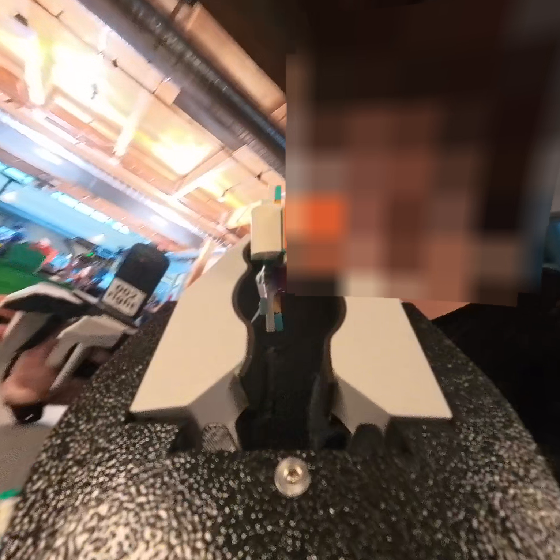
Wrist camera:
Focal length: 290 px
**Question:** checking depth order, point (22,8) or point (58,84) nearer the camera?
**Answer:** Point (22,8).

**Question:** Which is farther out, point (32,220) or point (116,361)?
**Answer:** Point (32,220).

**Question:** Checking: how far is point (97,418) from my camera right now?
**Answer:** 6.4 cm.

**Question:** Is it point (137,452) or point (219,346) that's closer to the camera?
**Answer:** Point (137,452).

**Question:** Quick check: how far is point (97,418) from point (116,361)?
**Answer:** 1.5 cm.

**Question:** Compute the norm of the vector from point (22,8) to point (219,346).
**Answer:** 482.2 cm.

